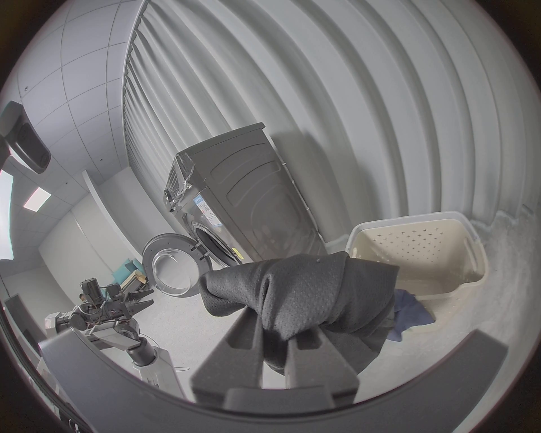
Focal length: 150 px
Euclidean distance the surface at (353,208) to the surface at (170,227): 455cm
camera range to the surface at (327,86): 49cm
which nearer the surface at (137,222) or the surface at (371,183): the surface at (371,183)
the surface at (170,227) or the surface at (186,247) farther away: the surface at (170,227)
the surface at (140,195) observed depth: 326cm
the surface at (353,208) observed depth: 72cm
